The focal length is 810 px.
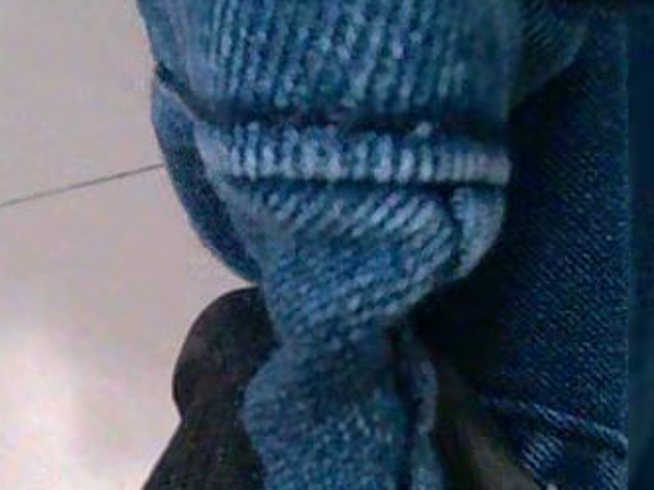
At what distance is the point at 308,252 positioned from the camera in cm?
6.0

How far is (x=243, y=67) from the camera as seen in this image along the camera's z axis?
0.191 ft

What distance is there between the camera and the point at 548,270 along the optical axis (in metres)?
0.096

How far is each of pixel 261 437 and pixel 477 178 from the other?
2.6 centimetres

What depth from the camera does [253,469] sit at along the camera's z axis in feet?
0.201

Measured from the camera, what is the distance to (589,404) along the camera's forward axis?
0.312 feet

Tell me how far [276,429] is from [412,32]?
3.1cm

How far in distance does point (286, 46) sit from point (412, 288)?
2.0 cm

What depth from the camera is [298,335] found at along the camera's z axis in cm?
6.1

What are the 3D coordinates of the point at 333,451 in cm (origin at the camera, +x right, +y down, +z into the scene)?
(0.0, 1.5, 5.9)

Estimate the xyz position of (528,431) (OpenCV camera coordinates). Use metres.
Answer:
(0.023, 0.022, 0.095)

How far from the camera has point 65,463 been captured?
2.235 ft

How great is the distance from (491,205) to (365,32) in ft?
0.055

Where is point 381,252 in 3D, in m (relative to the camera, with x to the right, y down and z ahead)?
(0.004, 0.001, 0.059)

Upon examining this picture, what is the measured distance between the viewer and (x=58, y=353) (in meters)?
0.711

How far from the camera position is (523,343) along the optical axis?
0.096 metres
